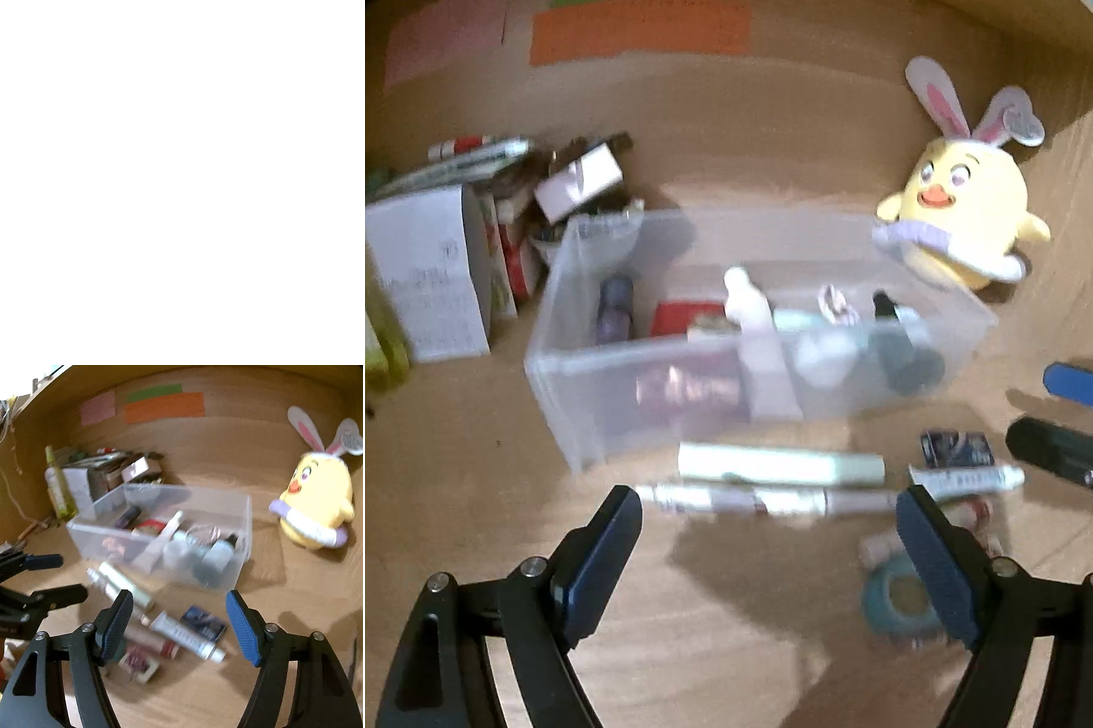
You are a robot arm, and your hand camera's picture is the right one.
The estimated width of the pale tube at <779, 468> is two centimetres.
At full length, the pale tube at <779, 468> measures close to eleven centimetres.
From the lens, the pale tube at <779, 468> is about nineteen centimetres away.
